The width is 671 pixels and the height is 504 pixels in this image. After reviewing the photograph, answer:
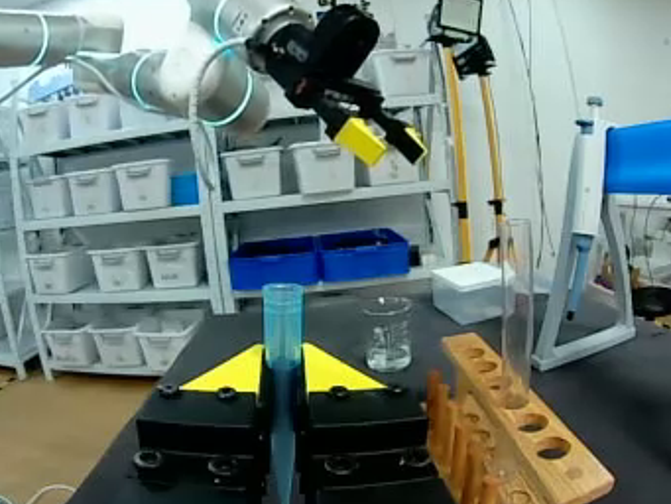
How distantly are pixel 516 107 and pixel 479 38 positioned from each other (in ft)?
2.621

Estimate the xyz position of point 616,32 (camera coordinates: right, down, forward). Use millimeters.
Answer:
(2341, -1622, 2416)

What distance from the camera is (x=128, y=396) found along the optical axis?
1888 mm

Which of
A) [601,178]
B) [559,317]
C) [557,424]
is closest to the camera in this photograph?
[557,424]

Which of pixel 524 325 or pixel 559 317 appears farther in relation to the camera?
pixel 559 317

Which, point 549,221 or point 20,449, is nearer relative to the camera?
point 20,449

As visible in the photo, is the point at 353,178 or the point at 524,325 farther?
the point at 353,178

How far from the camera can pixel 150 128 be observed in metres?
1.844

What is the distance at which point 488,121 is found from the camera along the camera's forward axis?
201.0cm

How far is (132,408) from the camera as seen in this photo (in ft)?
5.816

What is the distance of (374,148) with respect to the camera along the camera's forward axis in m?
0.362

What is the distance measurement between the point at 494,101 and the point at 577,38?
38.56 inches

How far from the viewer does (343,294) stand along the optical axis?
231.2 cm

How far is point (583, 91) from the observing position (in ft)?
8.087

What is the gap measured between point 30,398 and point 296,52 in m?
2.345

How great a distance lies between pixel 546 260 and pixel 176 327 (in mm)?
2357

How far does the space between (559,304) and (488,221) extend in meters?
2.208

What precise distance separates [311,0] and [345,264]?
1.658 meters

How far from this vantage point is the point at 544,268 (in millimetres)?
2599

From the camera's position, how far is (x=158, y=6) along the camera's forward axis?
217.3cm

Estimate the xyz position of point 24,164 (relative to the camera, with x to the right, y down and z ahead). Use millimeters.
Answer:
(-2021, -521, 2112)

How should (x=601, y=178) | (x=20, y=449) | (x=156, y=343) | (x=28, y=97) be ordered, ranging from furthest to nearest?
1. (x=28, y=97)
2. (x=156, y=343)
3. (x=20, y=449)
4. (x=601, y=178)

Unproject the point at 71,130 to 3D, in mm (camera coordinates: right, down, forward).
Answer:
(-1402, -620, 1822)
